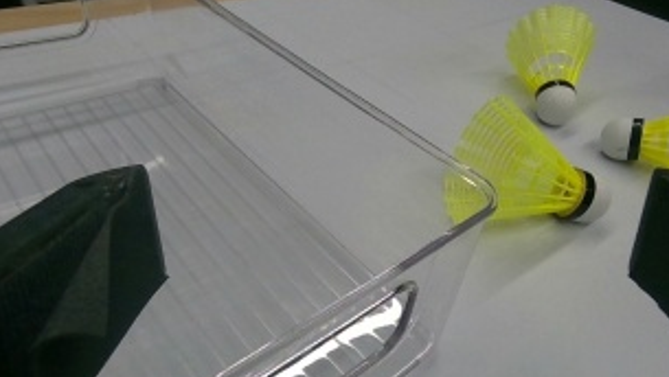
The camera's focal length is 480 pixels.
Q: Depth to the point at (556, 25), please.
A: 33.1 centimeters.
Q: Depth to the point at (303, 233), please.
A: 22.4 centimeters.
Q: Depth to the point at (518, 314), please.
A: 19.6 centimeters.
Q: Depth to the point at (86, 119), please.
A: 28.3 centimeters.
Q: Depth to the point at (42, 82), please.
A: 29.4 centimeters.
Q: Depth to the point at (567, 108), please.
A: 31.0 centimeters.
